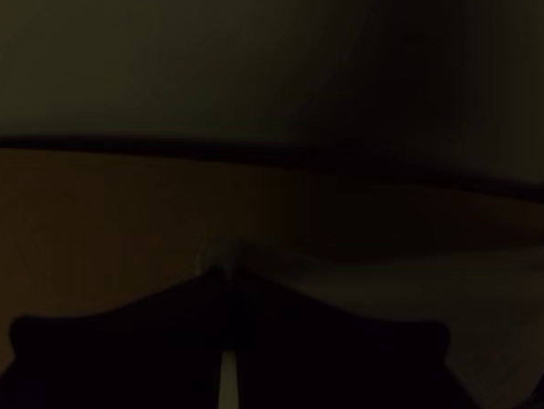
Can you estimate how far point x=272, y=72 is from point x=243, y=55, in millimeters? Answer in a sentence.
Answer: The straight-line distance between point x=243, y=55 and point x=272, y=72 is 20 mm.
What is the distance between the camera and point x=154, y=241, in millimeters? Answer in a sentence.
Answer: Point x=154, y=241 appears at a camera distance of 187 mm.
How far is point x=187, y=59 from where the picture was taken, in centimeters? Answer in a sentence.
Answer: In this image, the depth of point x=187, y=59 is roughly 15.1 cm.
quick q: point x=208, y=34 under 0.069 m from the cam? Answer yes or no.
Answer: No
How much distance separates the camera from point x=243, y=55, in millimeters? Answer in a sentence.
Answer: The distance from the camera to point x=243, y=55 is 152 mm.
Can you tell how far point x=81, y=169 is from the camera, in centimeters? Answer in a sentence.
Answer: Relative to the camera, point x=81, y=169 sits at a depth of 19.2 cm.
